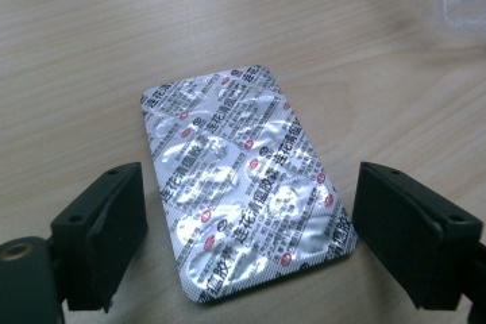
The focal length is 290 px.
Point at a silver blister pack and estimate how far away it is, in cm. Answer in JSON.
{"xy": [259, 226], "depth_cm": 9.6}
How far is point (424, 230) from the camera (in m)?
0.064
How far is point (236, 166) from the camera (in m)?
0.105
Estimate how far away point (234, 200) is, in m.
0.100
